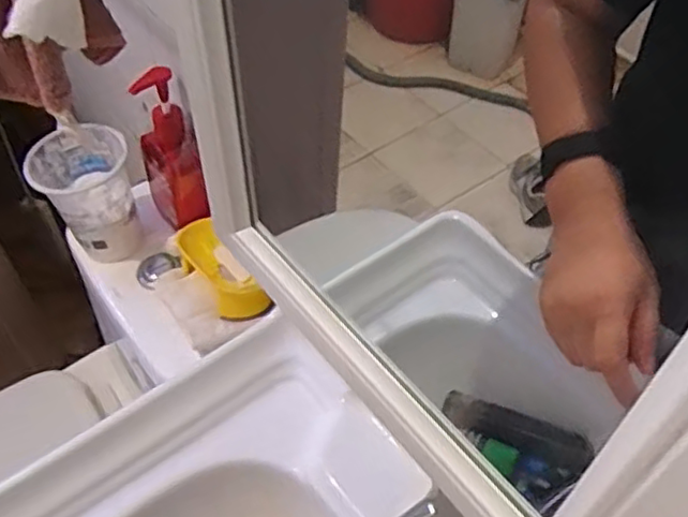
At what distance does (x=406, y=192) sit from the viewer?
2134mm

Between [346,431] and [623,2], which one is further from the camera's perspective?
[346,431]

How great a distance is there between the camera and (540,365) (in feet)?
2.723

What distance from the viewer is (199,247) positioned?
862 mm

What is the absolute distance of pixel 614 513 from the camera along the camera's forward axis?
0.267m

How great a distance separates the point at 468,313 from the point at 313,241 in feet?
1.862

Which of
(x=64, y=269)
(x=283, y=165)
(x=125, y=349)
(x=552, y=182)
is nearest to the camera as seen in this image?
(x=552, y=182)

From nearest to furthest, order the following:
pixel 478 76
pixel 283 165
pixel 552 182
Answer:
pixel 552 182, pixel 283 165, pixel 478 76

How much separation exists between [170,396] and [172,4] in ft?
1.458

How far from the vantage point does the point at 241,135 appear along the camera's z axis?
422mm

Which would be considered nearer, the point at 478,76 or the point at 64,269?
the point at 64,269

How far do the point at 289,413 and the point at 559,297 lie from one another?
351mm

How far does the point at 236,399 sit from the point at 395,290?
0.240 m

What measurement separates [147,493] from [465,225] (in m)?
0.483

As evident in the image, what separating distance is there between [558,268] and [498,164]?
160.5cm

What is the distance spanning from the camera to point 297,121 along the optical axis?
59.66 inches

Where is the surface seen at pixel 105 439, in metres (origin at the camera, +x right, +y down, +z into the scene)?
(-0.249, 0.188, 0.724)

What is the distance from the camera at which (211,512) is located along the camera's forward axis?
2.417 ft

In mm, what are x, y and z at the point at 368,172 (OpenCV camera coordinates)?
(76, -271, 2181)

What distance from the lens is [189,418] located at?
748mm

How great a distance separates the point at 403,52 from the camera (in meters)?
2.700

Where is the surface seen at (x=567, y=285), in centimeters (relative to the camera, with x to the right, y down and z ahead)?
(16.7, 2.0, 51.9)

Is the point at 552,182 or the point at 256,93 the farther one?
the point at 256,93
